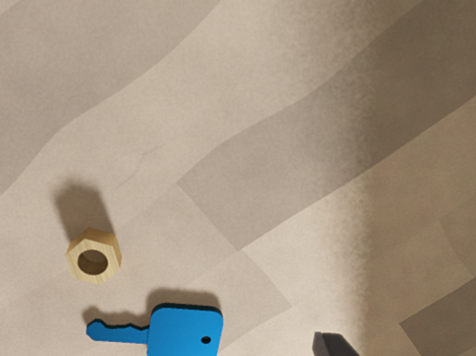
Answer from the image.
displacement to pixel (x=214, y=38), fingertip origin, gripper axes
Should be 0.016 m to the right, 0.058 m up and 0.059 m forward.
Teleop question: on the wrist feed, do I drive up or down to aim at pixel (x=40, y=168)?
Up in the wrist-cam view.
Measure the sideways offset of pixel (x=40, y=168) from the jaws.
I'd say 0.039 m to the left.
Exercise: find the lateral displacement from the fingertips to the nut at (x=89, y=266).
It's 0.027 m to the left.
